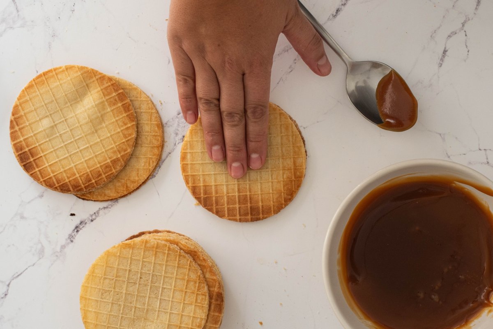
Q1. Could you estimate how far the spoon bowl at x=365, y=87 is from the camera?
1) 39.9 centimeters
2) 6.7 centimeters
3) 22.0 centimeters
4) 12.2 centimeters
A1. 1) 39.9 centimeters

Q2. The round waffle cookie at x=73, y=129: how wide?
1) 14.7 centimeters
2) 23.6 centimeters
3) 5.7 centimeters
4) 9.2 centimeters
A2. 4) 9.2 centimeters

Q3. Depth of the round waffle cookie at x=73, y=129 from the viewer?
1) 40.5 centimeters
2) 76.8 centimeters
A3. 1) 40.5 centimeters

